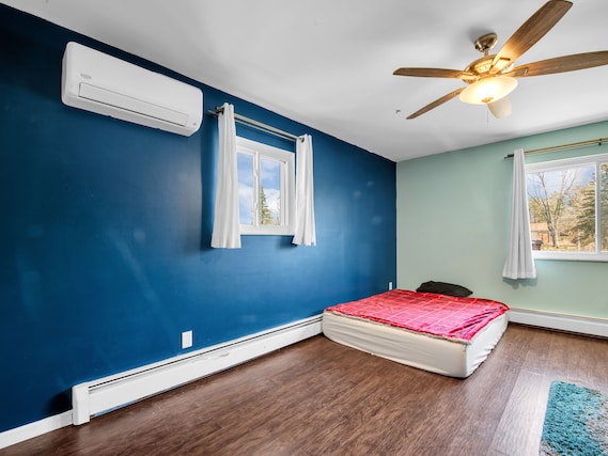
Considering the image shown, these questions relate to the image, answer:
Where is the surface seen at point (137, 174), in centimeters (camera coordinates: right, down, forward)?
(-119, -38, 211)

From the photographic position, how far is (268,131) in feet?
9.71

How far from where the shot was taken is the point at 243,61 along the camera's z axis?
2163 mm

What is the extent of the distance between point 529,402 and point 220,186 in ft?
8.85

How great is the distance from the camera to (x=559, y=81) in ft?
7.91

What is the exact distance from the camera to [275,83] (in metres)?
2.48

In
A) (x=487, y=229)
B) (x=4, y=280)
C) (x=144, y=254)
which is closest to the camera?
(x=4, y=280)

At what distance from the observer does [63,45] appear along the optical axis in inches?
72.1

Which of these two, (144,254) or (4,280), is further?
(144,254)

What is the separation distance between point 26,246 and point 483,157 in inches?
191

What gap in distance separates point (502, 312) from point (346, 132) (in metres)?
2.78

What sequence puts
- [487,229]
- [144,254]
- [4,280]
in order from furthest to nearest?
[487,229] → [144,254] → [4,280]

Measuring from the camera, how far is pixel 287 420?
1801 mm

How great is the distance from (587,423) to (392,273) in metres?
3.12

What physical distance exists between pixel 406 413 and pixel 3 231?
259 centimetres

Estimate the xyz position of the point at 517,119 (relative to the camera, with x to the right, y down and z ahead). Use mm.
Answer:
(2348, -1196, 3189)

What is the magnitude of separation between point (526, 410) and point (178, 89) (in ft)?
10.4

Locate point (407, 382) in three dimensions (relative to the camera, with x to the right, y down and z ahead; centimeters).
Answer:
(81, 120, 227)

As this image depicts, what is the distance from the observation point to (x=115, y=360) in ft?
6.46

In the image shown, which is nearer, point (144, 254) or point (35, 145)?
point (35, 145)

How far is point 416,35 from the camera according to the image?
1.87 m

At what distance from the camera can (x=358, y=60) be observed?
7.02 feet

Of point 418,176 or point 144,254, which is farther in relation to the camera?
point 418,176
